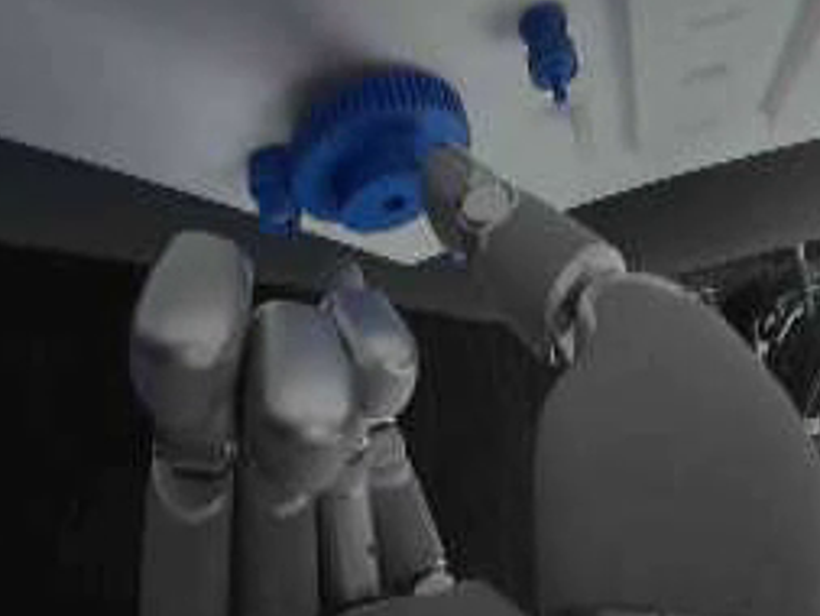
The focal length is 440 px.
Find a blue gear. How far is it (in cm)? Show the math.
Position in the image: (354, 160)
Edge pixels: (323, 218), (427, 73)
Apparent span = sqrt((427 - 323)^2 + (218 - 73)^2) = 178 px
Actual span: about 5.5 cm
Depth = focal length * actual span / apparent span = 440 * 5.5 / 178 = 13.6 cm
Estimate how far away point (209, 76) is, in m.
0.101
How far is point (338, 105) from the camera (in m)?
0.119
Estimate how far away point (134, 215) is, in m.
0.166
